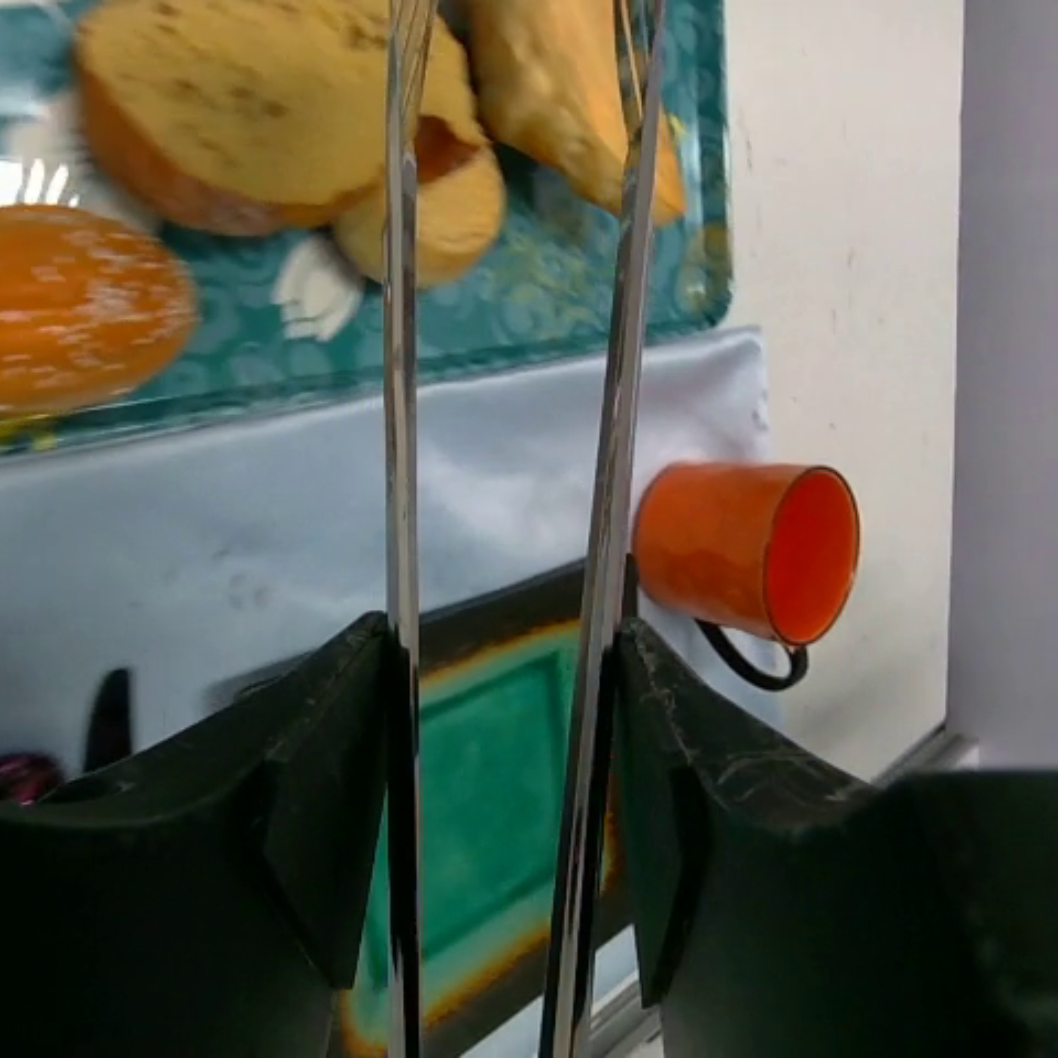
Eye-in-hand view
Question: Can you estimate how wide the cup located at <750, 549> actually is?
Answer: ~11.0cm

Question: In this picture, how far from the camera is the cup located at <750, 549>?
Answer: ~40.2cm

